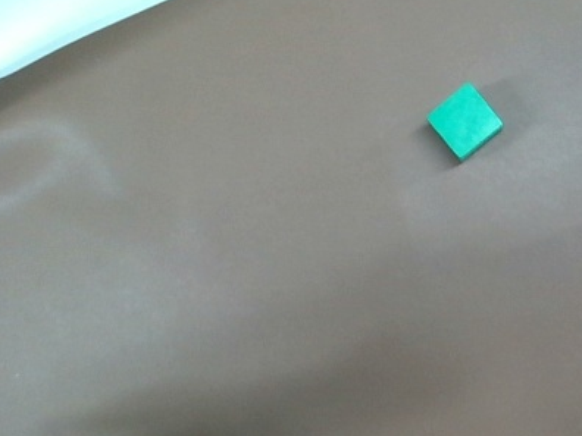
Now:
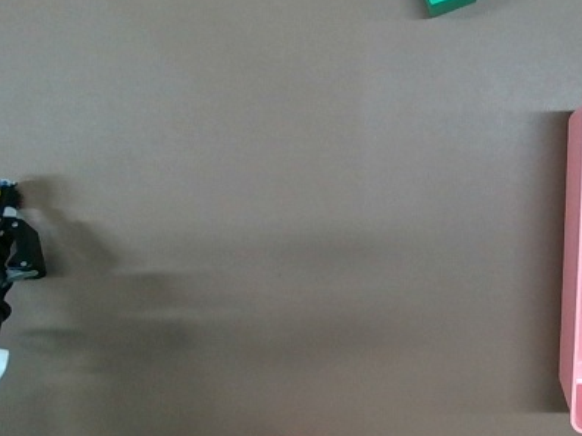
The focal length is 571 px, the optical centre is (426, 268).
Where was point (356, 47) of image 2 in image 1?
[397, 217]
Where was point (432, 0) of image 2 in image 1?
[459, 153]
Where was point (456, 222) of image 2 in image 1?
[557, 355]
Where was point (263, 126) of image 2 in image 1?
[332, 324]
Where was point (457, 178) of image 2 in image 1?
[543, 310]
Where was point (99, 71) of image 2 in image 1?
[164, 323]
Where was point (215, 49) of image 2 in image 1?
[263, 266]
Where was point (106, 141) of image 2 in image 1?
[189, 386]
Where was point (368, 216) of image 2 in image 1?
[464, 378]
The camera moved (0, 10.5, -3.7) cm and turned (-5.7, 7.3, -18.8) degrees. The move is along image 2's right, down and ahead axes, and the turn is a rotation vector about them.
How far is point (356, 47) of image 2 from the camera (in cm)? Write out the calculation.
In image 1: (397, 217)
Lens distortion: small
Corrected for the turn = (397, 217) rotated by (5.7, -7.3, 18.8) degrees = (352, 140)
Disparity in y = 140 - 47 = 93 px
Pixels from centre = 140 - 268 = -128 px
Depth = (focal length * move down - pixels from centre * move ahead) / disparity = (571 * 10.5 - (-128) * (-3.7)) / 93 = (5995.5 - 473.6) / 93 = 5521.9 / 93 = 59.4 cm
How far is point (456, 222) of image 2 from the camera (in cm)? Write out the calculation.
In image 1: (557, 355)
Lens distortion: small
Corrected for the turn = (557, 355) rotated by (5.7, -7.3, 18.8) degrees = (458, 322)
Disparity in y = 322 - 222 = 100 px
Pixels from centre = 322 - 268 = 54 px
Depth = (focal length * move down - pixels from centre * move ahead) / disparity = (571 * 10.5 - 54 * (-3.7)) / 100 = (5995.5 - (-199.8)) / 100 = 6195.3 / 100 = 62.0 cm
